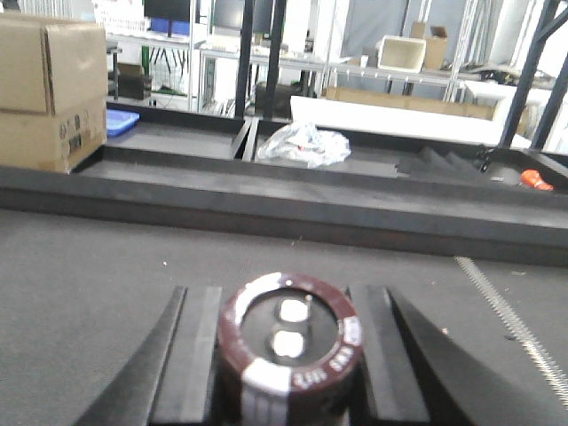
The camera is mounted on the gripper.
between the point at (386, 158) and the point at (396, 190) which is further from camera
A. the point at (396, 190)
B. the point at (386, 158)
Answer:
B. the point at (386, 158)
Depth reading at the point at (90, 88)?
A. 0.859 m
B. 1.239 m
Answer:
A. 0.859 m
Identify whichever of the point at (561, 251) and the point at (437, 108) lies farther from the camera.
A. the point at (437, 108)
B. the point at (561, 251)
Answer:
A. the point at (437, 108)
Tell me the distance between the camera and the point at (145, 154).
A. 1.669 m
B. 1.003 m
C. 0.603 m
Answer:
B. 1.003 m
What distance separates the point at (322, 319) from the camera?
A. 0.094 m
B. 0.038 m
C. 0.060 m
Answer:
A. 0.094 m
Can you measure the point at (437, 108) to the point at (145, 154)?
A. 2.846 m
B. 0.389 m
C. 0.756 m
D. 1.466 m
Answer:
A. 2.846 m
